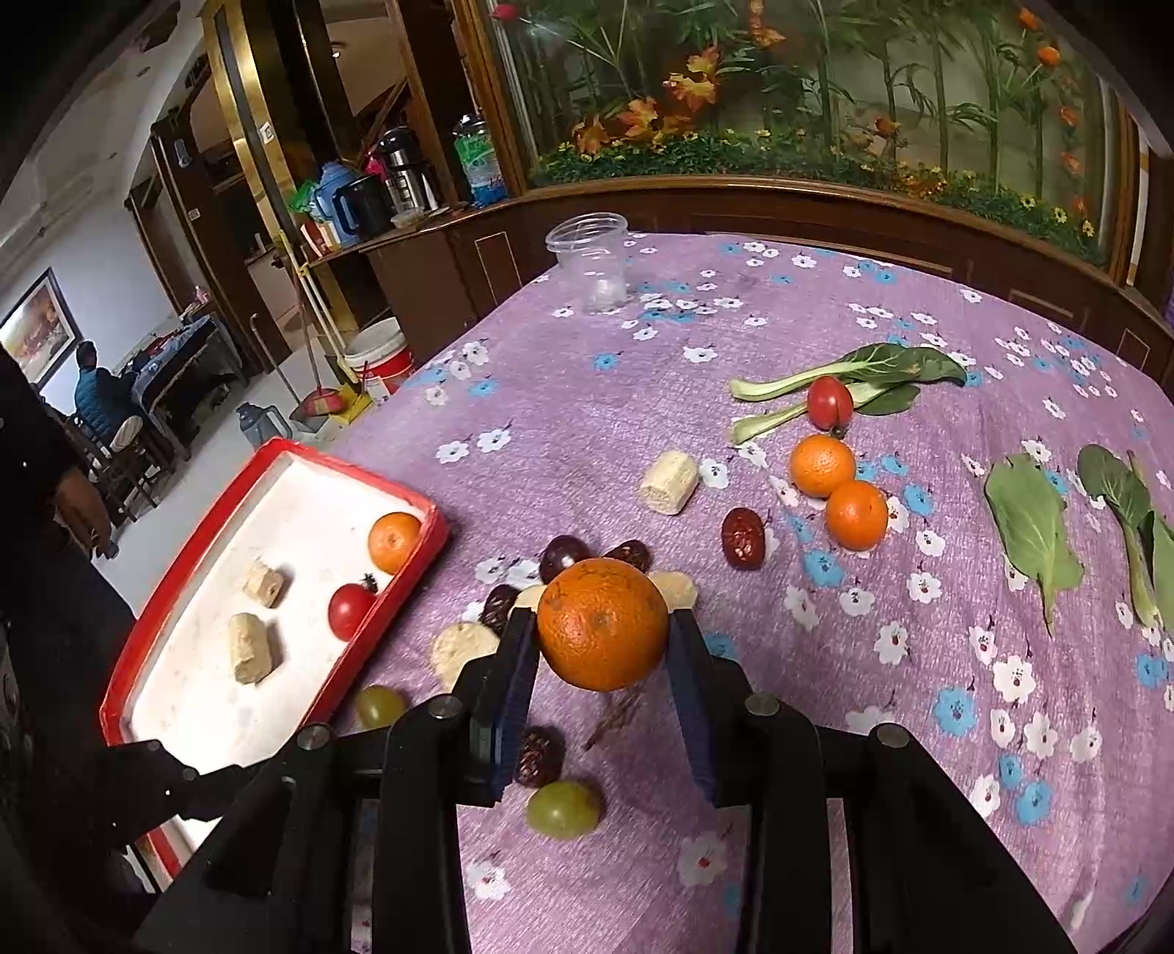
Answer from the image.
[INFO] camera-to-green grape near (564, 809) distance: 13.8 centimetres.
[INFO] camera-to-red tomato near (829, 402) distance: 24.2 centimetres.
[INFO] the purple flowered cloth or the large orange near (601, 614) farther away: The purple flowered cloth.
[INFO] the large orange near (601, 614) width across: 3.4 centimetres.
